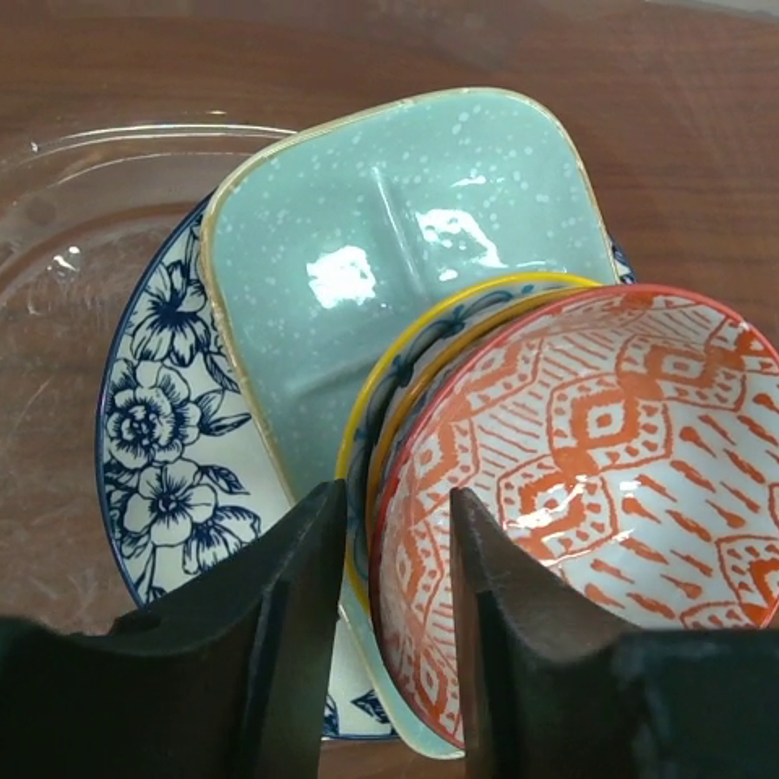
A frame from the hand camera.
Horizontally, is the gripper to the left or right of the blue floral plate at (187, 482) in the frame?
Right

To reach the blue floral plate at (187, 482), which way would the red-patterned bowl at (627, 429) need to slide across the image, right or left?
Left

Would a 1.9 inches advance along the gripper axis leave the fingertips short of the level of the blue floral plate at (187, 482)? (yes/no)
No

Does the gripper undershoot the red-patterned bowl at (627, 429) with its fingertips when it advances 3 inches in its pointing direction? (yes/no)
No

